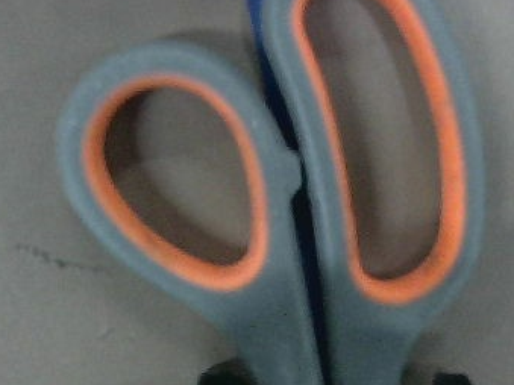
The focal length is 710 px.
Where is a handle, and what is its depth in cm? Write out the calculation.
Location: (376, 314)
Edges: (314, 212), (480, 180)
Apparent size = sqrt((480 - 314)^2 + (212 - 180)^2) = 169 px
Real size ≈ 3.4 cm
Distance from the camera = focal length * real size / apparent size = 710 * 3.4 / 169 = 14.3 cm
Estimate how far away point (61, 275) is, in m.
0.14
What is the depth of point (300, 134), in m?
0.14
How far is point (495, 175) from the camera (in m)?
0.15
